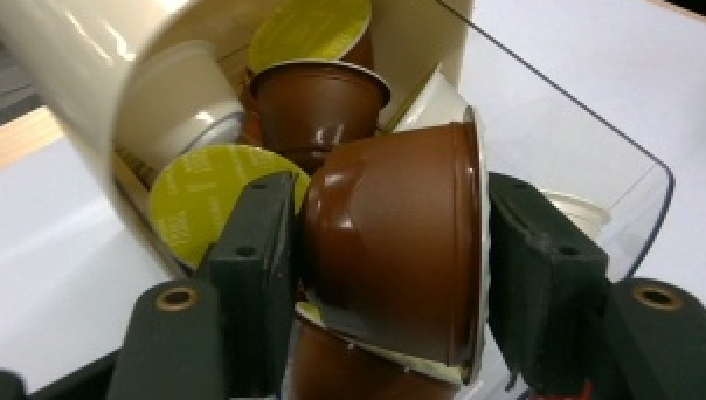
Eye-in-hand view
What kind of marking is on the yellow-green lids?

They have faint, pale printed lettering.

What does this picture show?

A dark gripper is holding a brown capsule in front of a cream container with a clear section that holds more brown and white capsules.

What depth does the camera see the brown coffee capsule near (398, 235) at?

8.5 centimetres

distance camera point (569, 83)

39.0 centimetres

